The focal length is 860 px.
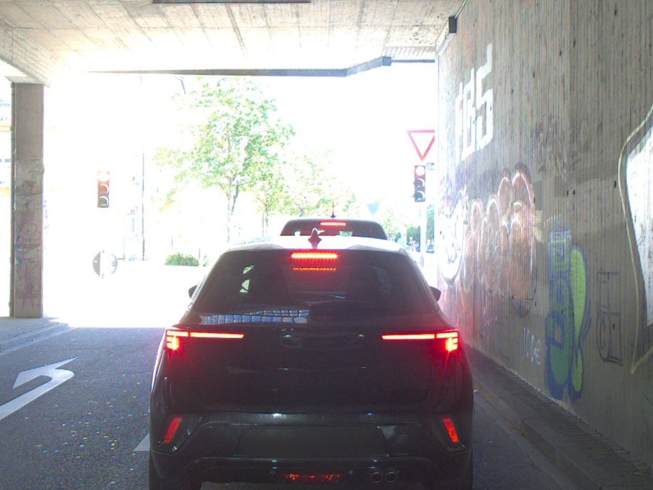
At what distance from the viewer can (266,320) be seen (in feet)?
14.0

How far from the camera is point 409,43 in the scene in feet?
50.5

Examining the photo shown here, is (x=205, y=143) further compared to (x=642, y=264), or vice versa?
(x=205, y=143)

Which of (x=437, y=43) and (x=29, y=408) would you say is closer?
(x=29, y=408)

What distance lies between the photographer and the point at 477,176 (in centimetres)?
1195

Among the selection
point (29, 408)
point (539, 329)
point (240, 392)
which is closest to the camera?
point (240, 392)

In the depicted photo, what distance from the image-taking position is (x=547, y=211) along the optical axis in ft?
27.2

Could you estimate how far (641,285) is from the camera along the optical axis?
19.3ft

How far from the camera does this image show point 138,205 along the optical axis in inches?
2363

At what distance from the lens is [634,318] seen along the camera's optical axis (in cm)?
596

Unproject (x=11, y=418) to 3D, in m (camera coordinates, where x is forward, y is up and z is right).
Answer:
(7.34, -1.40, -2.66)

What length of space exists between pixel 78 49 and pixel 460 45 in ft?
22.4

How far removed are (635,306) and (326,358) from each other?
2758 mm

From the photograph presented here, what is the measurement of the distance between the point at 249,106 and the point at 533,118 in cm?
4961

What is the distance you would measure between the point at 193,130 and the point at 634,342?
55.9 meters

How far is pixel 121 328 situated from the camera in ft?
49.2

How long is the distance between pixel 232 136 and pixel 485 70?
44.0 metres

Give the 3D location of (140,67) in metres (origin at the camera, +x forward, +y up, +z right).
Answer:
(17.10, 3.35, -3.68)

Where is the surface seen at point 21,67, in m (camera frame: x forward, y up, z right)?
(14.27, 2.79, -5.02)

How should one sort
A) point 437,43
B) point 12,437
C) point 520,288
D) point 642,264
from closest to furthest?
1. point 642,264
2. point 12,437
3. point 520,288
4. point 437,43

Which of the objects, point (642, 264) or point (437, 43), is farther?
point (437, 43)

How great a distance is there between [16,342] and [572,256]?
27.0ft

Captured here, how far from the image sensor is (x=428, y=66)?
55.5 feet
